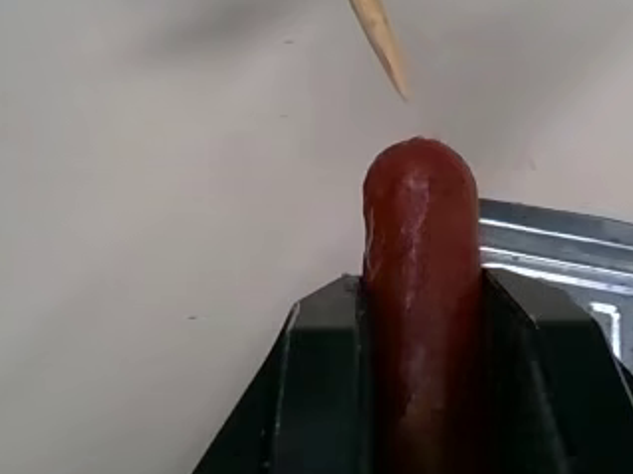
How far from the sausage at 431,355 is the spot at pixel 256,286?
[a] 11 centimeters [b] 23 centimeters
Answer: a
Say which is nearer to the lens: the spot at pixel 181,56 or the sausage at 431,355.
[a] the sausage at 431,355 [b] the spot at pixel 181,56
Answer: a
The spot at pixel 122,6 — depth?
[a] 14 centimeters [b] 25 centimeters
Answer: b
